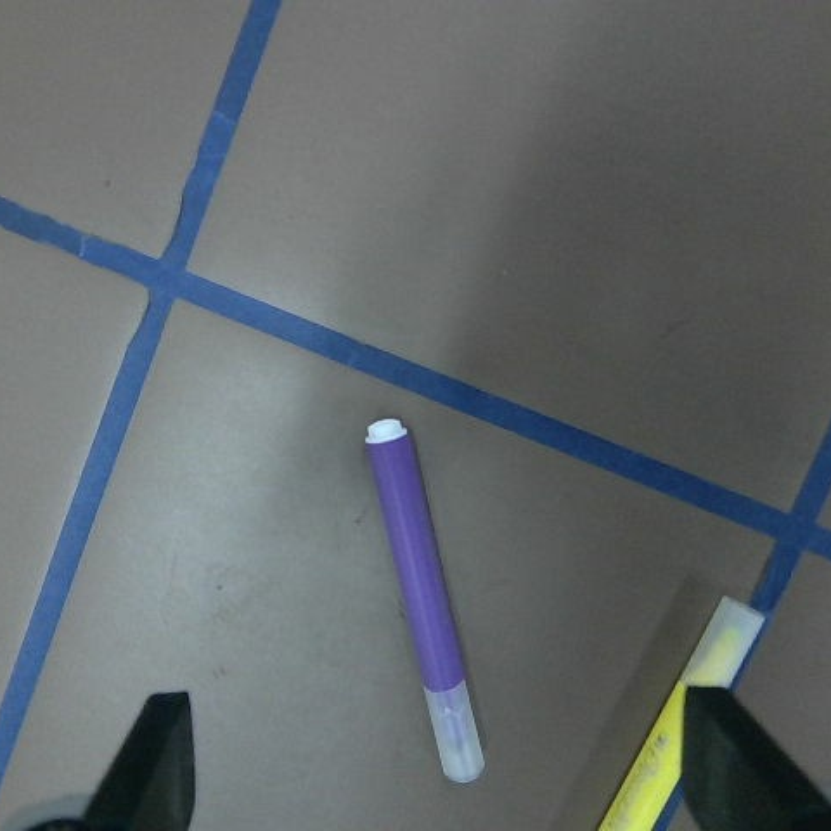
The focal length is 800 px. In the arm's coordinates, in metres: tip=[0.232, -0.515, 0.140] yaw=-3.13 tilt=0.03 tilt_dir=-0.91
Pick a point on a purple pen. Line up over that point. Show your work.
Purple pen: at (421, 594)
Where the gripper would land: (415, 558)
Offset right in the picture ≈ 0.002 m
Offset up in the picture ≈ -0.013 m
Picture right, in the arm's axes = (cos(yaw), sin(yaw)) = (cos(-3.13), sin(-3.13)) = (-1.000, -0.012)
Picture up, in the arm's axes = (-sin(yaw), cos(yaw)) = (0.012, -1.000)
Move = offset right × picture right + offset up × picture up = 0.002 × (-1.000, -0.012) + (-0.013) × (0.012, -1.000) = (-0.002, 0.013) m
New position = tip + move = (0.232, -0.515) + (-0.002, 0.013) = (0.230, -0.502) m
Length of the move = √((-0.002)² + 0.013²) = 0.013 m
Lined up to begin with (within 0.02 m)? 0.013 < 0.02, so yes
